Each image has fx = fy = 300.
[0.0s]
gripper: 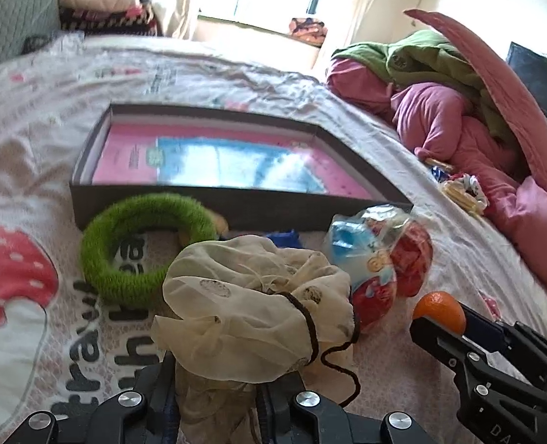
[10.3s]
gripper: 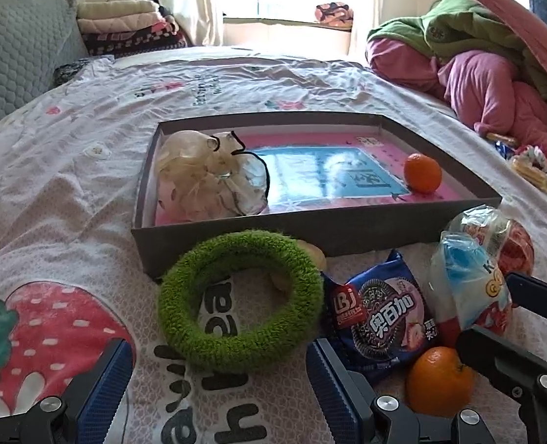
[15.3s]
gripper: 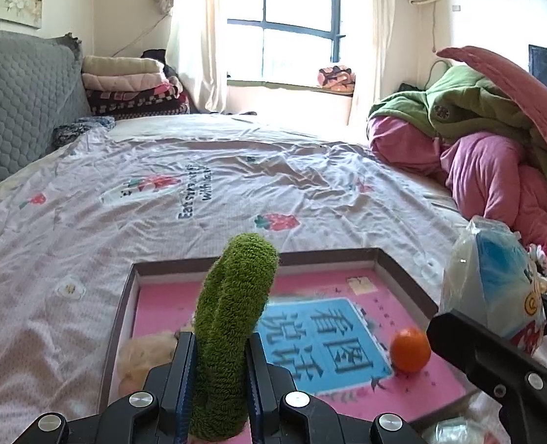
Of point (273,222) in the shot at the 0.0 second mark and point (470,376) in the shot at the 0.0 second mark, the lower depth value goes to point (470,376) in the shot at the 0.0 second mark.
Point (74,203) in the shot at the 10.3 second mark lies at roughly 233 mm from the camera.
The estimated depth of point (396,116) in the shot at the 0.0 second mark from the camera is 843 mm.
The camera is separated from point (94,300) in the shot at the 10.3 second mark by 140 mm.
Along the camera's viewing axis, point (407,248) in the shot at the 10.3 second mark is 207 mm out.
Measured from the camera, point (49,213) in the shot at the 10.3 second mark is 220 mm away.
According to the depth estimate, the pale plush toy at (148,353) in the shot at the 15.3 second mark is 173 mm from the camera.
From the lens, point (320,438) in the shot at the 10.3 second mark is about 105 mm away.
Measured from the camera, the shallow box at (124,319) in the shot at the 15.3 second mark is 238 mm away.
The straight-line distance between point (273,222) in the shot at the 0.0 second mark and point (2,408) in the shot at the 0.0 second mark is 214 mm.
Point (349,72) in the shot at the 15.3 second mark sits 2806 mm from the camera.
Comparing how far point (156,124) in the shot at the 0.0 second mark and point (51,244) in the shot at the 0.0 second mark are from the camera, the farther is point (156,124) in the shot at the 0.0 second mark.
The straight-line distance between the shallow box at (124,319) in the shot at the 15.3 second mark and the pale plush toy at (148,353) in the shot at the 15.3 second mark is 84 mm.
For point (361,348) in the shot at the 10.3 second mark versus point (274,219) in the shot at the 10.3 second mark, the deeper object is point (274,219) in the shot at the 10.3 second mark.
